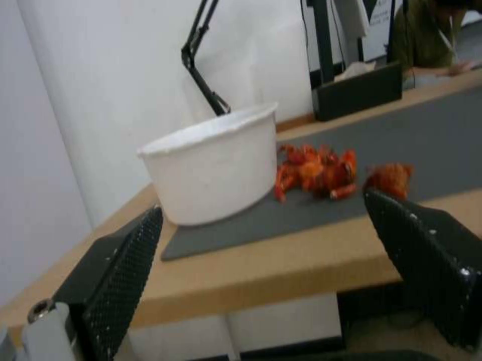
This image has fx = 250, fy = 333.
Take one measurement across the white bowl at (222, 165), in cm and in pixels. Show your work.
Physical size ≈ 17.3 cm
Edge pixels: (156, 189), (275, 148)
Apparent size = √((275 - 156)² + (189 - 148)²) = 126 px
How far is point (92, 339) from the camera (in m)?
0.068
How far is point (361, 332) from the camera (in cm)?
105.1
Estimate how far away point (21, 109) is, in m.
0.780
